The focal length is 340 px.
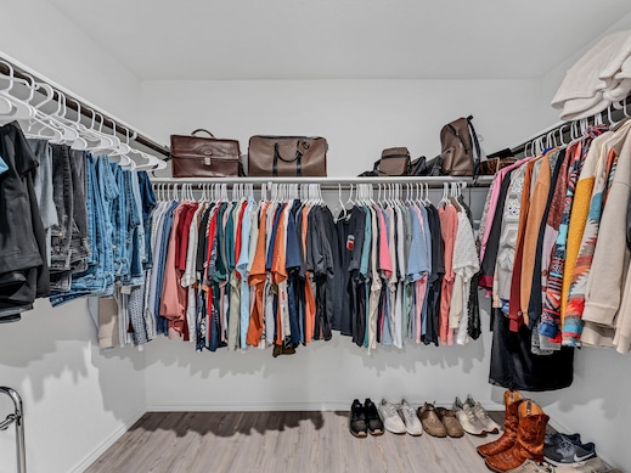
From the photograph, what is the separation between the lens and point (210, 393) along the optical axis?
8.38 ft

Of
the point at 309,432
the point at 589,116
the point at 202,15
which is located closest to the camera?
the point at 589,116

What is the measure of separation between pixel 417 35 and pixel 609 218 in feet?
4.87

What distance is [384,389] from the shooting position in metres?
2.49

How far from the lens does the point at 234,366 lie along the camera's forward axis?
2545 millimetres

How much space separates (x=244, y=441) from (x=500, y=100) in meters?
2.97

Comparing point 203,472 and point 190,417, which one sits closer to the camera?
point 203,472

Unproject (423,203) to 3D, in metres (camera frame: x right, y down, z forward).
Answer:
(0.70, -0.21, 2.16)

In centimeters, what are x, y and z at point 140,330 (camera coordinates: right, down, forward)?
(-101, 54, 201)

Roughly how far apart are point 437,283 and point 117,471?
6.97ft

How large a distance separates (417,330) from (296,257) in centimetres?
89

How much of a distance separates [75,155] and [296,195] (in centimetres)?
123

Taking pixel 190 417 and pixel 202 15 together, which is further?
pixel 190 417

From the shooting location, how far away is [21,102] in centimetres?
112

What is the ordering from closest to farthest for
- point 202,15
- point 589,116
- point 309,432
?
point 589,116
point 202,15
point 309,432

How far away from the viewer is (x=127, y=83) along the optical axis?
2.42m

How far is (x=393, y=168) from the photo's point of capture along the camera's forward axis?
2204 millimetres

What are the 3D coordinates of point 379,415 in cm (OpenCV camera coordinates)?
(46, 126, 235)

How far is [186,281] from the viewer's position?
6.57ft

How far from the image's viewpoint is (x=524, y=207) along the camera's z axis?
157cm

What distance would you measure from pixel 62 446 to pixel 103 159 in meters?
1.51

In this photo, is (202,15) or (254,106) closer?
(202,15)

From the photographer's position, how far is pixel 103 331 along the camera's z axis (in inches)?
79.6
